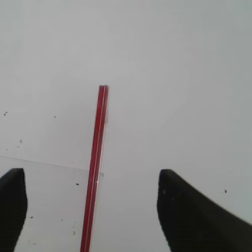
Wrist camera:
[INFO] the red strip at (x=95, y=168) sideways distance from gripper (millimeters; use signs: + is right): 5
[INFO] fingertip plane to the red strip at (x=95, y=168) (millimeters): 150
